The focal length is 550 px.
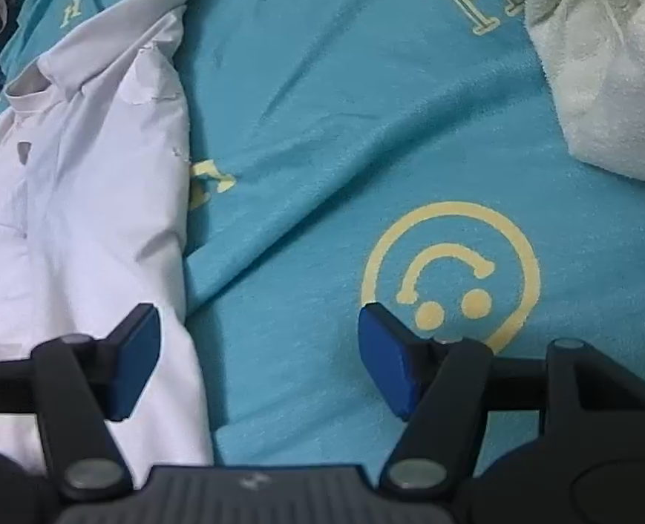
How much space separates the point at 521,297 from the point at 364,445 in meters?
0.08

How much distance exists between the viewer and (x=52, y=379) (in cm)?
8.0

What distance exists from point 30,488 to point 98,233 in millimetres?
266

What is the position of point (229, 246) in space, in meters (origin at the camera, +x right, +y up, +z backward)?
(-0.046, 0.007, -0.271)

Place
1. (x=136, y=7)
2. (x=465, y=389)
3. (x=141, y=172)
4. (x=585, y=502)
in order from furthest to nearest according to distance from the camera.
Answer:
(x=136, y=7)
(x=141, y=172)
(x=465, y=389)
(x=585, y=502)

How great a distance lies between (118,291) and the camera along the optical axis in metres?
0.27

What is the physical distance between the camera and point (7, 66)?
68.9 cm

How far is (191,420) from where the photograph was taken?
23.2cm

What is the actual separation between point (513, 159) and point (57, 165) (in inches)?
11.23

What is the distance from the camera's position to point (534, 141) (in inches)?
8.92

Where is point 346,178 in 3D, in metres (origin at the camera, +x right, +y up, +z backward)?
(0.012, 0.039, -0.258)

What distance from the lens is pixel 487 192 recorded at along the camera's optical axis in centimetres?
22.7

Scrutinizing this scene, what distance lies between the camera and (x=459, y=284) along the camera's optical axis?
217mm

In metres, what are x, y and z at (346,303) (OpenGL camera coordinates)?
(0.010, -0.018, -0.238)

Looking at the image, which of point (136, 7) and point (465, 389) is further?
point (136, 7)

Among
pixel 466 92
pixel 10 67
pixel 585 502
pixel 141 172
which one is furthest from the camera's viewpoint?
pixel 10 67

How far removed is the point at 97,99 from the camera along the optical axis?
34.5 centimetres

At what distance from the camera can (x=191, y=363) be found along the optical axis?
0.798ft

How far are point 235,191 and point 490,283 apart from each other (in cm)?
15.0

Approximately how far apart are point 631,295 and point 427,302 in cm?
8.2

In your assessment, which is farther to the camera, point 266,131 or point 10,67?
point 10,67

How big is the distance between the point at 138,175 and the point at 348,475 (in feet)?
0.87
